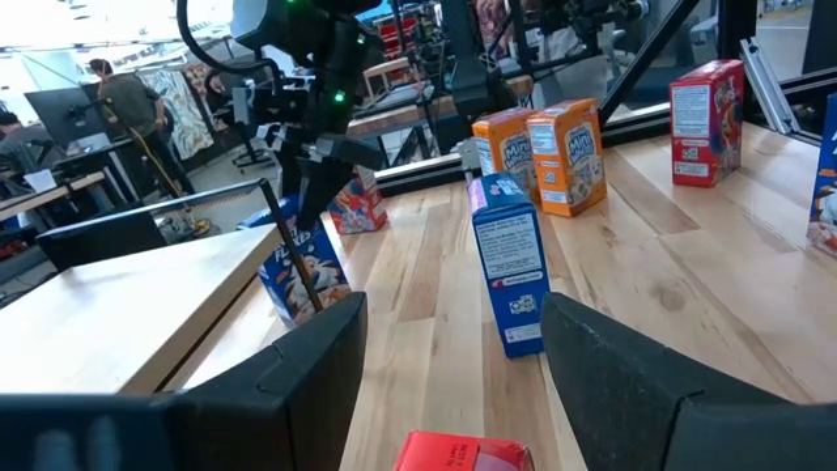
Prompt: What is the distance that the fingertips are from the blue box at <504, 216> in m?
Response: about 0.174 m

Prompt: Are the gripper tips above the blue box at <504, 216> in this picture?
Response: no

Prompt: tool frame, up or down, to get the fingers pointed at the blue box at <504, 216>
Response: down

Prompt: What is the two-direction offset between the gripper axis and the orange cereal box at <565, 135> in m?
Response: right by 0.149 m / up by 0.003 m

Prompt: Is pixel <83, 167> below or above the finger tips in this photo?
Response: above

